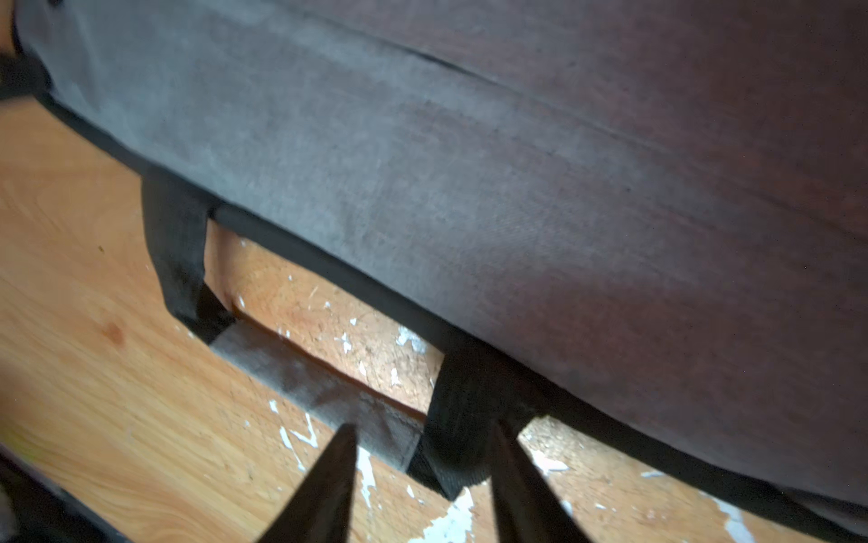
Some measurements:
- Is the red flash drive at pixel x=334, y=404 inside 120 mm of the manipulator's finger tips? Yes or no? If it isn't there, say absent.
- absent
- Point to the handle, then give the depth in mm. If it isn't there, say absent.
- x=301, y=375, 141 mm
